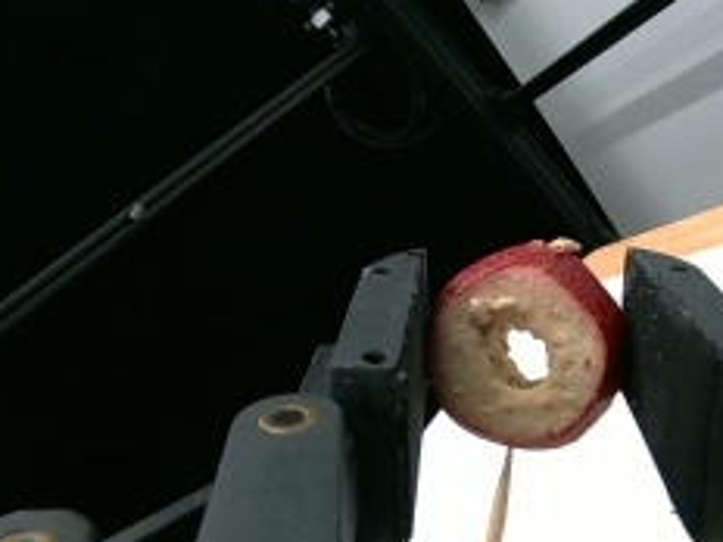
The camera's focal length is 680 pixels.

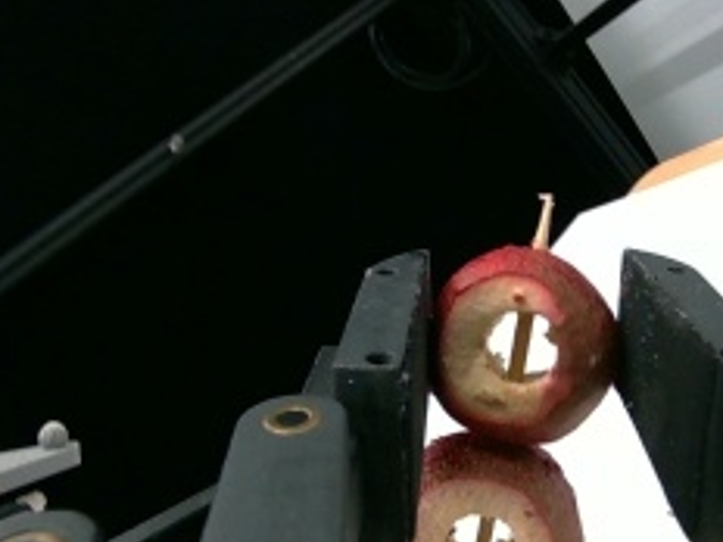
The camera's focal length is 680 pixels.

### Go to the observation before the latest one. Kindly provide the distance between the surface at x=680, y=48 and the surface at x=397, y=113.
66cm

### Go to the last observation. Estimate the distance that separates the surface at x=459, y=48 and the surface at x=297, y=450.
154cm

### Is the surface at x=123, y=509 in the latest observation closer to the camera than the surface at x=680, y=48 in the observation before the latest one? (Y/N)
Y

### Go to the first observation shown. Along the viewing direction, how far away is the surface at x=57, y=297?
122cm

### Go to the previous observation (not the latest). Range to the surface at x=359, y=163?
150cm

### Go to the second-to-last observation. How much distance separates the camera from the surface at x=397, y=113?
157cm

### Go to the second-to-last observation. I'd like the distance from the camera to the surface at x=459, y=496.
44cm

